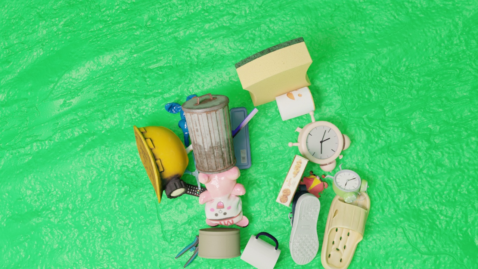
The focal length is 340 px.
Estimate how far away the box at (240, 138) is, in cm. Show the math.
Edge pixels: (237, 107), (243, 169)
True size across the line of sight: about 19.8 cm
Size in the image = sqrt((243 - 237)^2 + (169 - 107)^2) = 62 px
Distance = focal length * true size / size in the image = 340 * 19.8 / 62 = 108.6 cm
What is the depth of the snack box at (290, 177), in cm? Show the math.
Edge pixels: (302, 156), (282, 204)
True size across the line of sight: about 15.3 cm
Size in the image = sqrt((302 - 282)^2 + (204 - 156)^2) = 52 px
Distance = focal length * true size / size in the image = 340 * 15.3 / 52 = 100.0 cm
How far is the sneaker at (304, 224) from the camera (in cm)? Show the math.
Edge pixels: (305, 185), (301, 264)
True size across the line of sight: about 23.8 cm
Size in the image = sqrt((305 - 301)^2 + (264 - 185)^2) = 79 px
Distance = focal length * true size / size in the image = 340 * 23.8 / 79 = 102.4 cm
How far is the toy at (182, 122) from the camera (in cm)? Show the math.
Edge pixels: (193, 94), (185, 147)
True size across the line of sight: about 17.5 cm
Size in the image = sqrt((193 - 185)^2 + (147 - 94)^2) = 54 px
Distance = focal length * true size / size in the image = 340 * 17.5 / 54 = 110.2 cm
